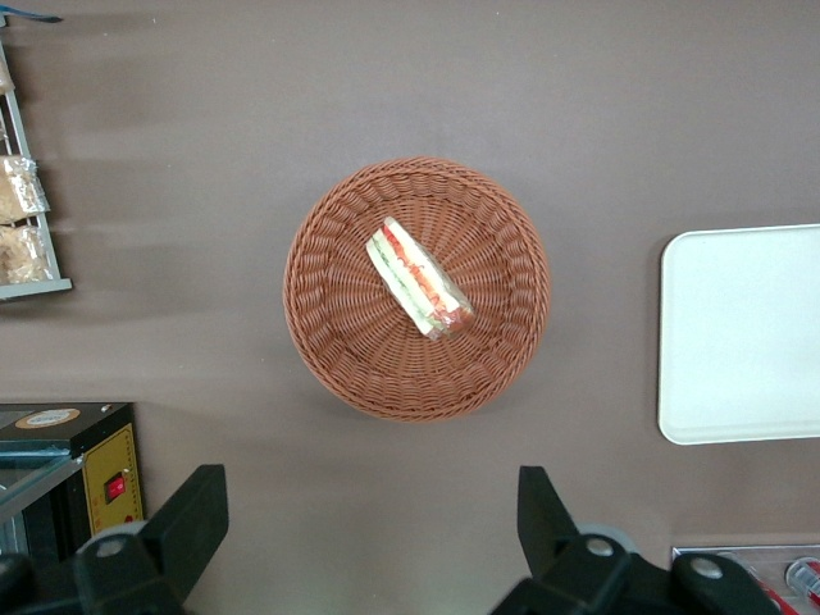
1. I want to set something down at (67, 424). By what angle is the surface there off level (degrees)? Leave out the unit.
88
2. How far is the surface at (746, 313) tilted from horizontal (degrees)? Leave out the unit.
0
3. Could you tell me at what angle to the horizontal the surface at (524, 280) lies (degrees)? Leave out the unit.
62
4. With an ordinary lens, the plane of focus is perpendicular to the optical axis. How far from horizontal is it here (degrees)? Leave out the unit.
9
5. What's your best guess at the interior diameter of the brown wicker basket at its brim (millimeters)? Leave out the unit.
275
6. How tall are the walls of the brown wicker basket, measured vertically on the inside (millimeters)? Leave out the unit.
47
